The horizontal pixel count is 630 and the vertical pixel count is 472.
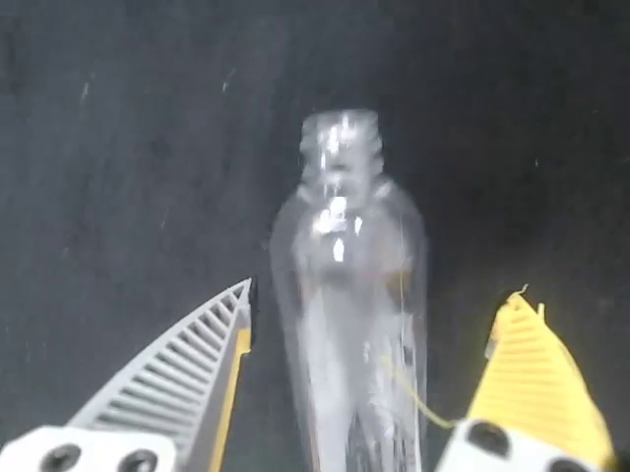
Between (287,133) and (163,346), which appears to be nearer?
(163,346)

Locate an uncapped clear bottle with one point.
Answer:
(349, 295)

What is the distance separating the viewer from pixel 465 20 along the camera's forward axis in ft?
0.38

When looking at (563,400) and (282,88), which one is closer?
(563,400)

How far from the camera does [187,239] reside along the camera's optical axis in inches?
5.61

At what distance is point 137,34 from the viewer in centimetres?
11.9

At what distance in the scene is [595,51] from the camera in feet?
0.39

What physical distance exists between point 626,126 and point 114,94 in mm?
143

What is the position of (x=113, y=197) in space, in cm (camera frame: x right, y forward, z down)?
(-5.8, 13.7, -1.0)

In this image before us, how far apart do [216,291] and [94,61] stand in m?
0.08

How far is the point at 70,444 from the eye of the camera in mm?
72

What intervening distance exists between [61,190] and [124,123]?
30 mm

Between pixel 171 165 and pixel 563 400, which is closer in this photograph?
pixel 563 400

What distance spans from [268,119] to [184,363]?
6.9 cm

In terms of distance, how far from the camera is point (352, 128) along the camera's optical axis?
0.410 feet

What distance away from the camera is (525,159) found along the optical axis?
0.13 meters

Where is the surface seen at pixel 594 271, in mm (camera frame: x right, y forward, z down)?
(93, 144, 13)

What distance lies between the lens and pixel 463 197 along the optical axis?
0.14 meters
